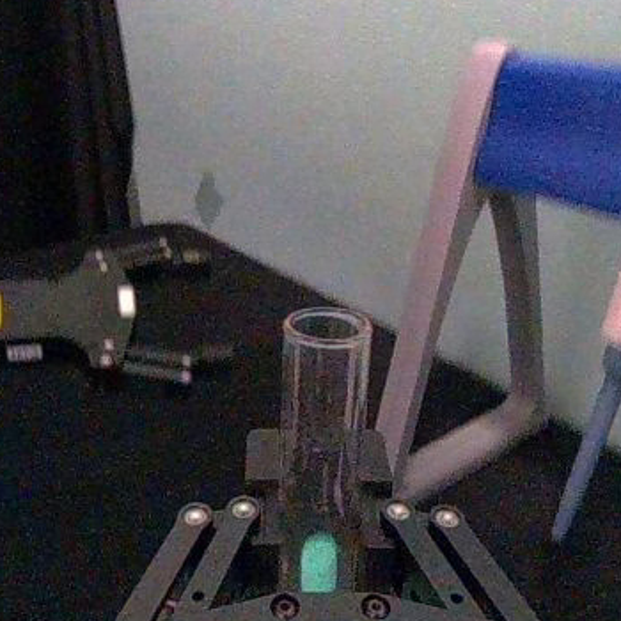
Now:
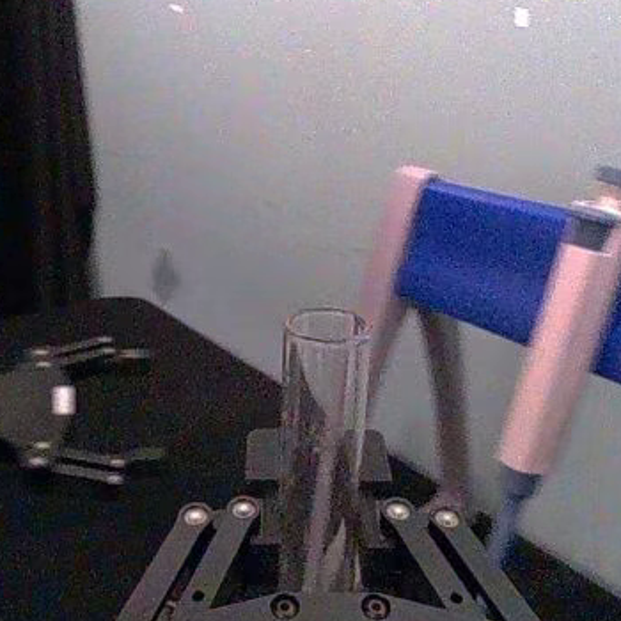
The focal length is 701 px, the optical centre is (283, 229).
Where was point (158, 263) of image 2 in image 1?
[201, 185]
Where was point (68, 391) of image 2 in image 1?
[130, 293]
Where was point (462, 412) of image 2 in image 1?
[535, 311]
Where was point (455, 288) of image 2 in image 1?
[541, 168]
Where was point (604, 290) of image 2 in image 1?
out of view
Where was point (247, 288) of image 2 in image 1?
[295, 202]
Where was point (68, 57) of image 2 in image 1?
out of view
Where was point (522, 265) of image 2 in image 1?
[620, 137]
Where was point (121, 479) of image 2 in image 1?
[189, 378]
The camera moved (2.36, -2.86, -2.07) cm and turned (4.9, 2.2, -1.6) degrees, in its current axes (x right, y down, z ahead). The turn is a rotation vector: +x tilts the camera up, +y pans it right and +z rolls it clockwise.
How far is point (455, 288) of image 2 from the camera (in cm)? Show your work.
Match in image 1: (541, 168)
Lens distortion: small
With the camera's turn undone = (541, 168) rotated by (-4.9, -2.2, 1.6) degrees = (511, 235)
Parallax in x = 511 − 455 = 56 px
Pixels from centre = 511 − 283 = 228 px
Depth = (focal length × move right − pixels from centre × move ahead) ÷ parallax = (701 × 2.36 − 228 × (-2.07)) ÷ 56 = (1654.36 − (-471.96)) ÷ 56 = 2126.32 ÷ 56 = 38.0 cm
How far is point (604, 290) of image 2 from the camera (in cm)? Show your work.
Match in image 1: out of view, so can't triangulate
Estimated depth ≈ 29.0 cm
